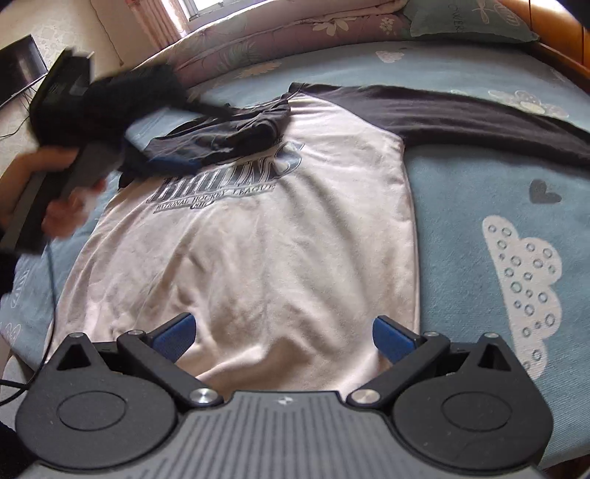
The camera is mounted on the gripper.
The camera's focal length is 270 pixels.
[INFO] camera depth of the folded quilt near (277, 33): 71.6 centimeters
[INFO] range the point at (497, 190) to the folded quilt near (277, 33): 89.7 centimeters
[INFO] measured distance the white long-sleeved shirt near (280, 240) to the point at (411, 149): 17.4 centimeters
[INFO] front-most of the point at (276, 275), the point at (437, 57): the point at (276, 275)
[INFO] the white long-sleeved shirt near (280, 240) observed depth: 23.2 centimeters
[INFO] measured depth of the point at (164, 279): 24.4 centimeters
